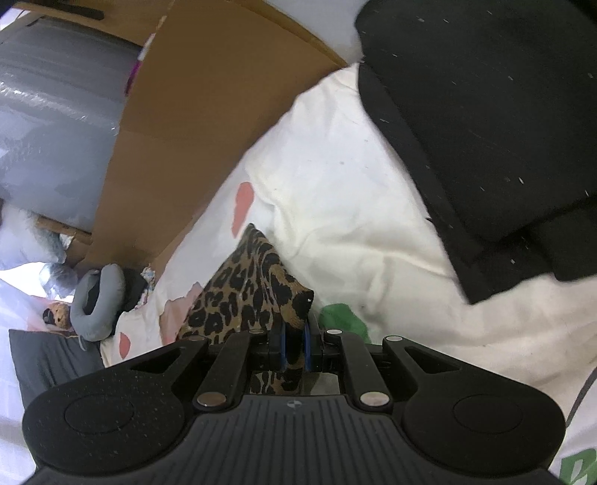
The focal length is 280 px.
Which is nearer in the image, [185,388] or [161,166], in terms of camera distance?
[185,388]

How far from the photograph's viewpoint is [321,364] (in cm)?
9.5

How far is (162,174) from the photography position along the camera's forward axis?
0.443m

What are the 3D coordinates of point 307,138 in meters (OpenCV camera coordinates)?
(0.009, -0.116, 0.258)

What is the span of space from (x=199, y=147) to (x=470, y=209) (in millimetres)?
386

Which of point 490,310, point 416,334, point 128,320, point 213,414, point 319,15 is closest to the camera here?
point 213,414

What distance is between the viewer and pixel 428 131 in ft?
0.458

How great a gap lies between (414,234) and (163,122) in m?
0.353

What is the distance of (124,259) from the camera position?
748 millimetres

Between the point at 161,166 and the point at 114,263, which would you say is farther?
the point at 114,263

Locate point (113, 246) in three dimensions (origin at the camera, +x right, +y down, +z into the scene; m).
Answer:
(-0.540, -0.028, 0.686)

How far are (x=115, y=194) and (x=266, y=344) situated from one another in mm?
569

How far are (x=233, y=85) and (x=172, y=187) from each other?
10.50 inches

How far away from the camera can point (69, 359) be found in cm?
63.8

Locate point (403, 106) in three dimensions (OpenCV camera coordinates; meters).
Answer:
(0.070, -0.099, 0.158)

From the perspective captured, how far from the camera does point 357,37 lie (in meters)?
0.245

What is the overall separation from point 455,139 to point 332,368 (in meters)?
0.129

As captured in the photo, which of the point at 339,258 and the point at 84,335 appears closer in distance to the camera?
the point at 339,258

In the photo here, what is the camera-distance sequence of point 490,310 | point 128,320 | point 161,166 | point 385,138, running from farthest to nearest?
point 128,320 > point 161,166 > point 385,138 > point 490,310

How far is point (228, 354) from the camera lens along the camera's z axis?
0.260 feet

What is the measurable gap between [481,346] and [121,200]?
641 millimetres

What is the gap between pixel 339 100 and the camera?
23.2cm

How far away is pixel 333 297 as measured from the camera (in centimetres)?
19.2
